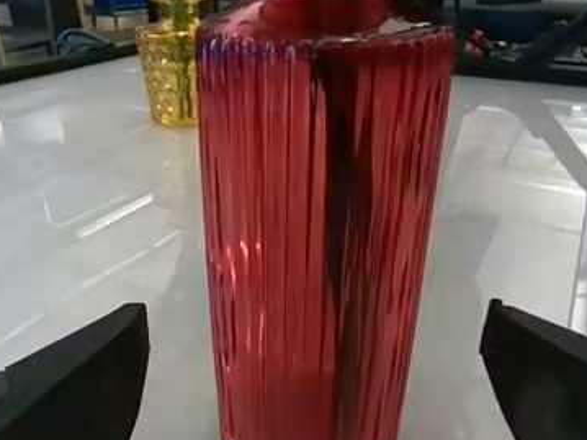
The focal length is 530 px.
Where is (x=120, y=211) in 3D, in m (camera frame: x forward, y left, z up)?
(0.290, 0.096, 0.004)

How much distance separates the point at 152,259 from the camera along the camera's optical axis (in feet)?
0.803

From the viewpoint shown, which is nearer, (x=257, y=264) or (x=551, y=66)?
(x=257, y=264)

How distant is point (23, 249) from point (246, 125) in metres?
0.199

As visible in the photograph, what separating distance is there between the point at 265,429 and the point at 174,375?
0.060 m

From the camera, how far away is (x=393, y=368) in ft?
0.416

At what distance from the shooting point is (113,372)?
85mm

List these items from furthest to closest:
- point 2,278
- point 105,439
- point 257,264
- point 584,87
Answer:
point 584,87 > point 2,278 > point 257,264 > point 105,439

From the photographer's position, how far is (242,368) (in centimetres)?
12.3

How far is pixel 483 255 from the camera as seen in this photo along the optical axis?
0.842ft

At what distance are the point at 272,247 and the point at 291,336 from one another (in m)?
0.021

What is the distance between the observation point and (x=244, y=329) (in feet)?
0.387

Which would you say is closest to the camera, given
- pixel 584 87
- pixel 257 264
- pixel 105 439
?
pixel 105 439

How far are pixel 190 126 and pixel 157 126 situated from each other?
27 mm

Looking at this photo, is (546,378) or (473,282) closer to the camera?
(546,378)

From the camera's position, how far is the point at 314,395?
0.119 meters

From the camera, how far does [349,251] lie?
4.10 inches

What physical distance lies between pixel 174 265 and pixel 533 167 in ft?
0.850

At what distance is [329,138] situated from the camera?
0.094 meters

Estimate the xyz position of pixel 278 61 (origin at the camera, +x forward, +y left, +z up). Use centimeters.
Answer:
(9.0, 0.3, 2.7)

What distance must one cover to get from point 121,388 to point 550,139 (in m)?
0.414

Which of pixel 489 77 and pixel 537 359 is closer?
pixel 537 359

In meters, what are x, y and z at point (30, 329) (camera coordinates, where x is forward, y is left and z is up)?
(0.196, 0.100, -0.042)
